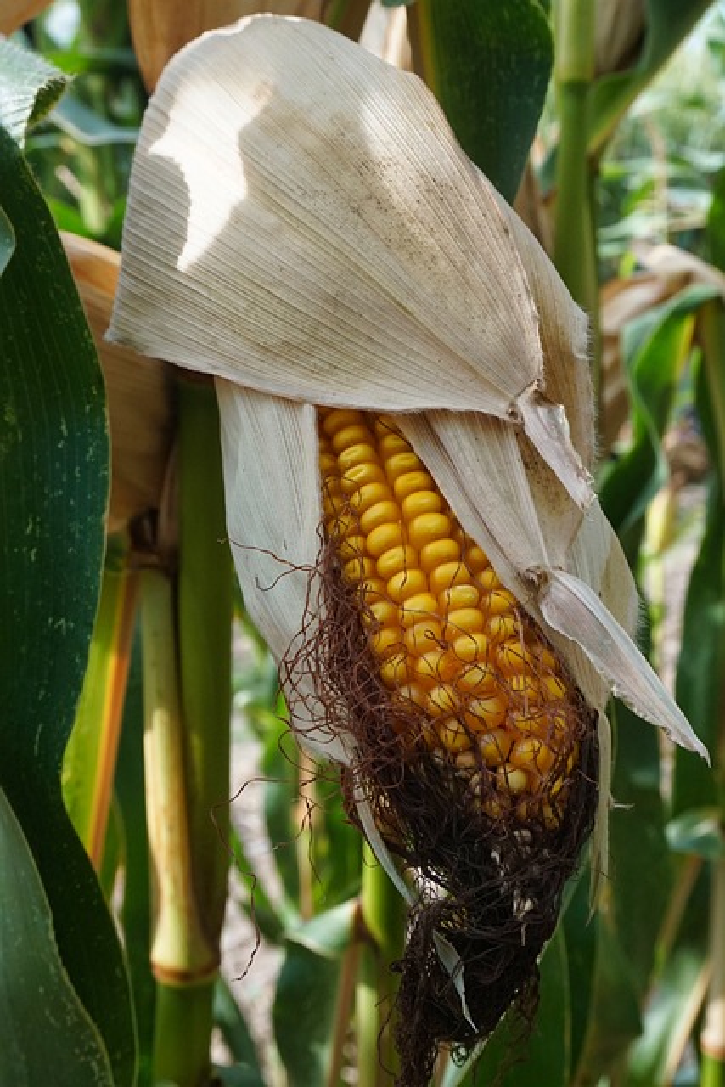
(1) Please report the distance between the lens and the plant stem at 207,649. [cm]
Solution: The depth is 60.6 cm.
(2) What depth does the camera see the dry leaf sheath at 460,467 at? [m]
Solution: I'd estimate 0.492 m.
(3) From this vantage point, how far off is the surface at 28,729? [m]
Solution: That's 0.536 m.
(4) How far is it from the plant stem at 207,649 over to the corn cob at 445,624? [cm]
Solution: Straight line: 15.2 cm.
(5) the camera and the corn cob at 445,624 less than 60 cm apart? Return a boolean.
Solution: true
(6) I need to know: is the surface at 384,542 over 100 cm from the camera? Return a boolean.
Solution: false
